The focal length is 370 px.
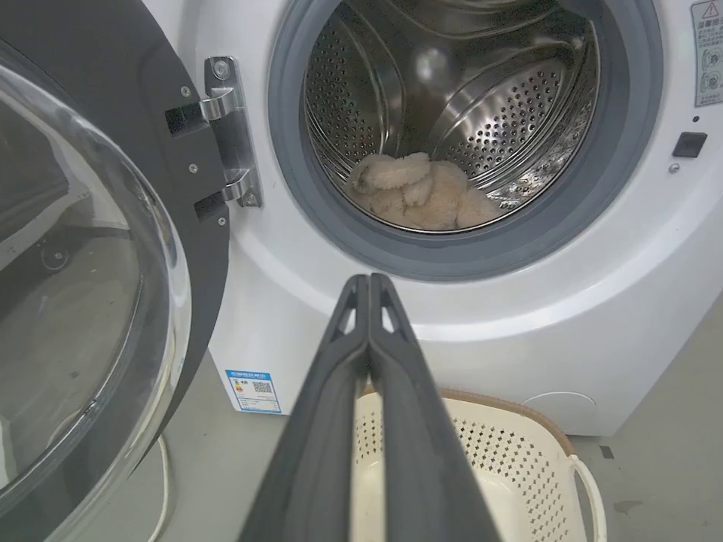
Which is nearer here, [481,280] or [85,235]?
[85,235]

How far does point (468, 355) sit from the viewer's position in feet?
1.53

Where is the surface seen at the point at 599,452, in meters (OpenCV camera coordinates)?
(0.374, 0.287, 0.568)

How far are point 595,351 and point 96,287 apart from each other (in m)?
0.51

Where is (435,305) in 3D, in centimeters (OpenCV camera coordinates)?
(8.8, 4.2, 44.6)

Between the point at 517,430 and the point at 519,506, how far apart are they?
115mm

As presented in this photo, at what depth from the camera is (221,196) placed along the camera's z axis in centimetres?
33.5

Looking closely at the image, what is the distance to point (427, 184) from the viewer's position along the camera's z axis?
535 mm

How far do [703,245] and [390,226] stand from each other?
331mm

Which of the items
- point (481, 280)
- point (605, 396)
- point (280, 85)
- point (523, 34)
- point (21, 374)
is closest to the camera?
point (21, 374)

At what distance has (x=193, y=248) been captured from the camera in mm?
317

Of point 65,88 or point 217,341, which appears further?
point 217,341

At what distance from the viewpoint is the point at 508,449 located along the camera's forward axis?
1.649 feet

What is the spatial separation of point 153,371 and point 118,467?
2.26 inches

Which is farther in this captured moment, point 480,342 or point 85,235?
point 480,342

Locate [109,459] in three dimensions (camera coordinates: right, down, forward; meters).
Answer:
(-0.158, 0.118, 0.231)

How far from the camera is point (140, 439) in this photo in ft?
0.75

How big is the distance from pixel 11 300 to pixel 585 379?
57.8cm

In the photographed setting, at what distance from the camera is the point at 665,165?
315 millimetres

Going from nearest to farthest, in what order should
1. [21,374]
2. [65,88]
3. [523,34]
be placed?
[65,88] < [21,374] < [523,34]

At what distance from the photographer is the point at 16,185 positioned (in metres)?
0.19

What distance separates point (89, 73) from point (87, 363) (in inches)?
7.99

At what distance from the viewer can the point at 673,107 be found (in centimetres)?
28.6
